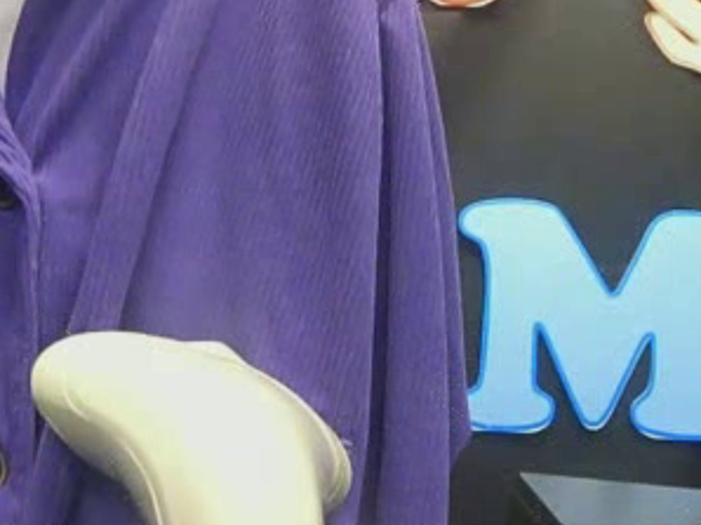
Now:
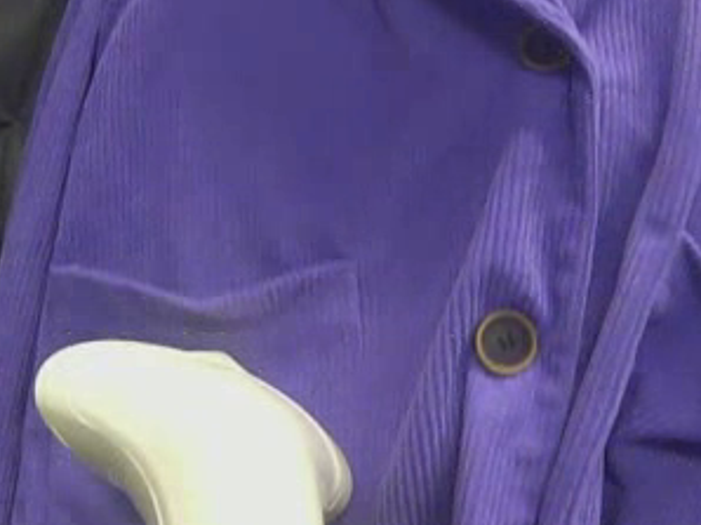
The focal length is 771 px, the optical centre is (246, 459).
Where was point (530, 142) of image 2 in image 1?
out of view
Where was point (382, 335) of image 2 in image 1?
out of view
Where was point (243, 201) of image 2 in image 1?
out of view
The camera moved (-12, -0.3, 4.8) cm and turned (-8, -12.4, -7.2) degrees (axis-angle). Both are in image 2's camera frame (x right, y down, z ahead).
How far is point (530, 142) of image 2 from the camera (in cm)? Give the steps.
Same point in image 1: out of view, so can't triangulate
Depth by eye ≈ 22.5 cm
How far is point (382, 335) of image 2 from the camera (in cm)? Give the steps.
Same point in image 1: out of view, so can't triangulate
Depth by eye ≈ 26.0 cm
